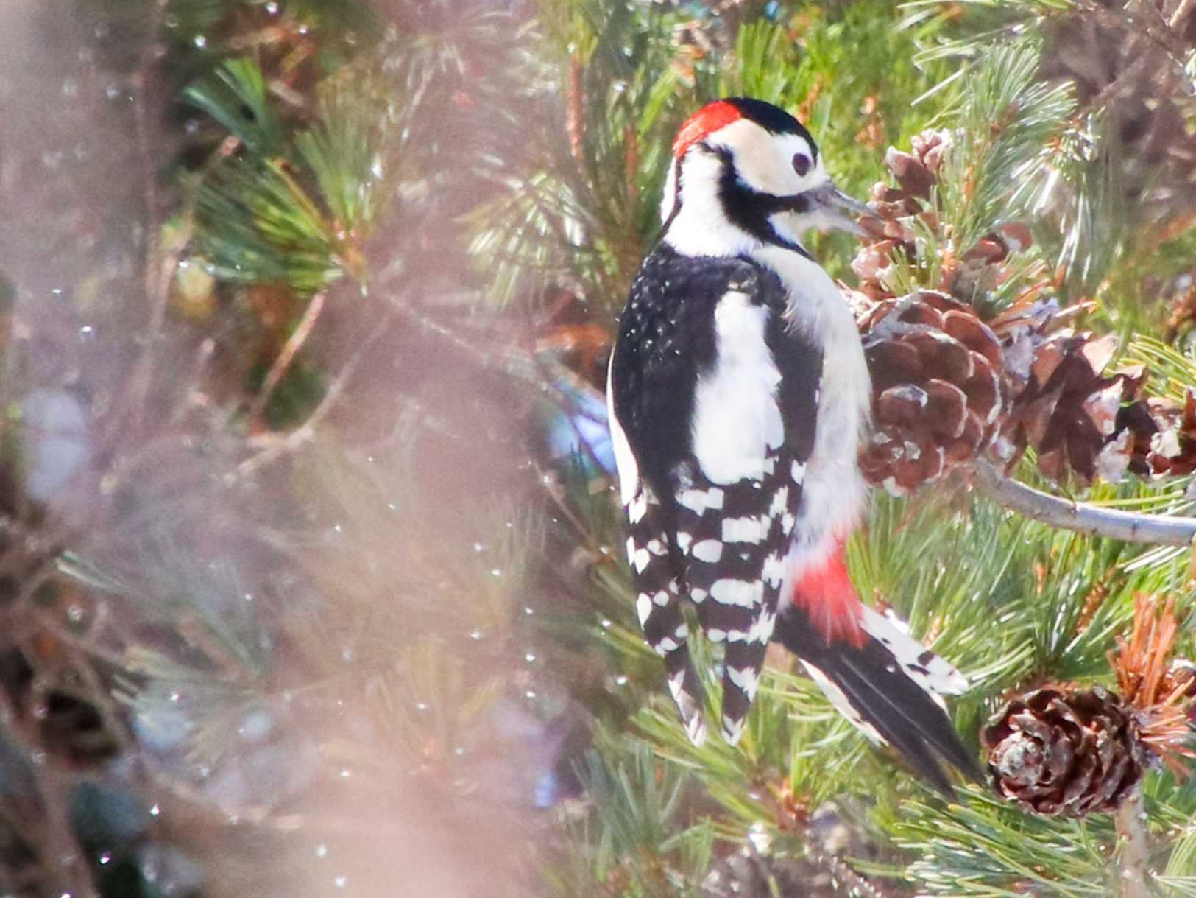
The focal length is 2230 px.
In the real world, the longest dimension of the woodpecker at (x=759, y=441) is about 22.6 centimeters.
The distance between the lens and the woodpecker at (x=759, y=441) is 72.1 centimeters.
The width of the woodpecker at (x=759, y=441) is 8.1 centimeters.
